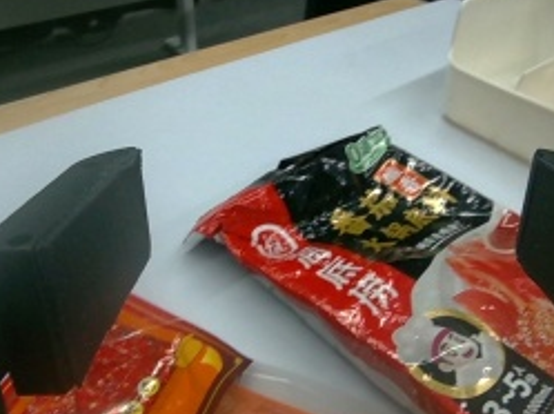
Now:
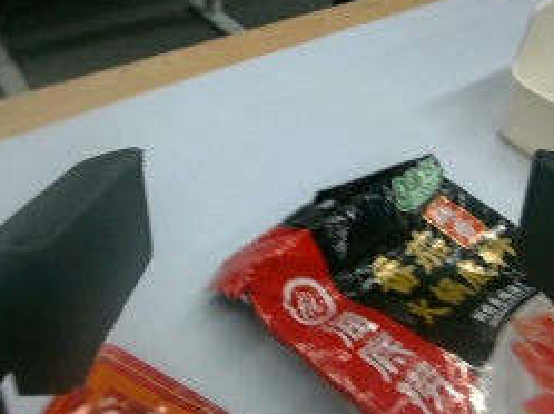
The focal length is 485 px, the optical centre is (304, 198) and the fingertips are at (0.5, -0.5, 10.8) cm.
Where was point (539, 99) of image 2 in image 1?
[471, 78]
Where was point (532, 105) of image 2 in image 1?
[467, 84]
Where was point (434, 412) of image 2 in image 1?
[379, 308]
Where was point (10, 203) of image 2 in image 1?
[5, 185]
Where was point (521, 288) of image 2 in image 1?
[458, 226]
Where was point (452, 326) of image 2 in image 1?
[397, 251]
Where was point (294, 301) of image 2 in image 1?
[261, 241]
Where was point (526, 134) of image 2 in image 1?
[466, 112]
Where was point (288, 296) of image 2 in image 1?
[256, 237]
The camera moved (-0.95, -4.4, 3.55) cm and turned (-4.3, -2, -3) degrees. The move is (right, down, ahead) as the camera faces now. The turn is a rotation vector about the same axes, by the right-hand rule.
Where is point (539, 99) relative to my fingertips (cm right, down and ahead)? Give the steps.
In image 1: (471, 78)
Lens distortion: small
Without the rotation = (471, 78) rotated by (4.3, 2, 3) degrees = (501, 46)
Disparity in y = 46 - 99 = -53 px
Pixels from centre = 46 - 198 = -152 px
Depth = (focal length × move down - pixels from centre × move ahead) / disparity = (485 × (-4.4) - (-152) × 3.55) / (-53) = (-2134 - (-539.6)) / (-53) = -1594.4 / (-53) = 30.1 cm
Right of the camera ≈ 14.7 cm
Down from the camera ≈ -6.2 cm
From the fingertips = (right, down, depth) - fingertips = (14.7, -6.2, 30.1) - (0.5, -0.5, 10.8) = (14.2, -5.7, 19.3) cm
Between the fingers? no
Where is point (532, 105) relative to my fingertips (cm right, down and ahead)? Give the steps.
In image 1: (467, 84)
Lens distortion: small
Without the rotation = (467, 84) rotated by (4.3, 2, 3) degrees = (497, 53)
Disparity in y = 53 - 105 = -52 px
Pixels from centre = 53 - 198 = -145 px
Depth = (focal length × move down - pixels from centre × move ahead) / disparity = (485 × (-4.4) - (-145) × 3.55) / (-52) = (-2134 - (-514.75)) / (-52) = -1619.25 / (-52) = 31.1 cm
Right of the camera = (x - centre x) × depth / focal length = (532 - 304) × 31.1 / 485 = 14.6 cm
Down from the camera = (y - centre y) × depth / focal length = (105 - 198) × 31.1 / 485 = -6.0 cm
From the fingertips = (right, down, depth) - fingertips = (14.6, -6.0, 31.1) - (0.5, -0.5, 10.8) = (14.1, -5.5, 20.3) cm
Between the fingers? no
